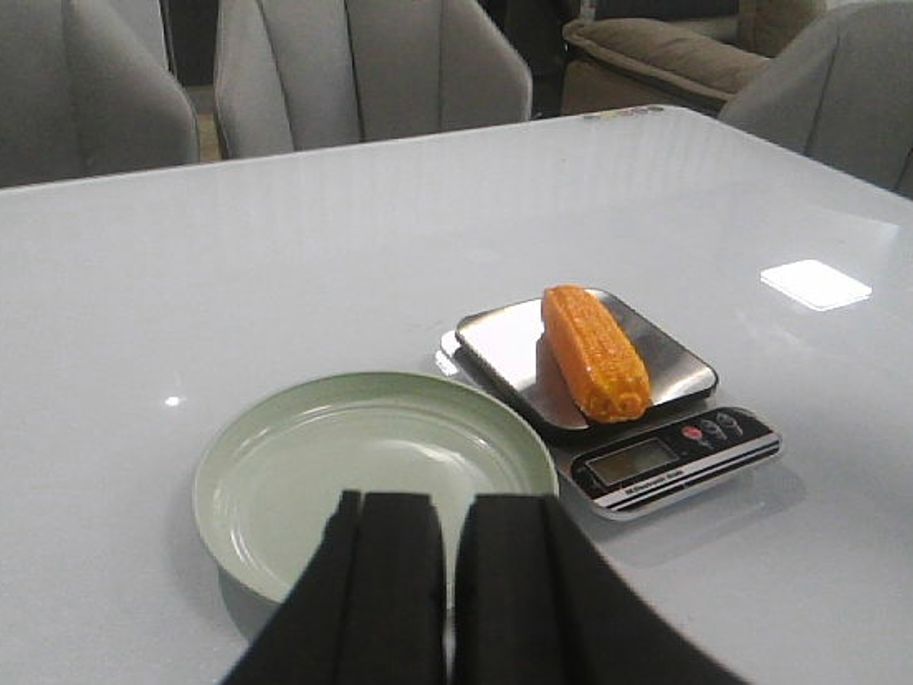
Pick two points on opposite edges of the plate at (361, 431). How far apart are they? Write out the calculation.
True size ≈ 19.6 cm
Edge pixels: (195, 497), (552, 466)
Size in the image = √((552 - 195)² + (497 - 466)²) = 358 px
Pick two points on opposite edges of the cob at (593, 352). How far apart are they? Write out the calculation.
True size ≈ 4.5 cm
Edge pixels: (561, 368), (627, 337)
Size in the image = √((627 - 561)² + (368 - 337)²) = 73 px
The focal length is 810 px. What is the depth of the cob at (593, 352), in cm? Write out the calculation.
Distance from the camera = focal length · true size / size in the image = 810 · 4.5 / 73 = 49.9 cm
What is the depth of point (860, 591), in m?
0.44
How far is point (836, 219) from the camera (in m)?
0.85
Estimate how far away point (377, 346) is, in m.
0.61
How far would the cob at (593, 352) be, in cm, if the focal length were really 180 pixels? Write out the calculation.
Distance from the camera = focal length · true size / size in the image = 180 · 4.5 / 73 = 11.1 cm
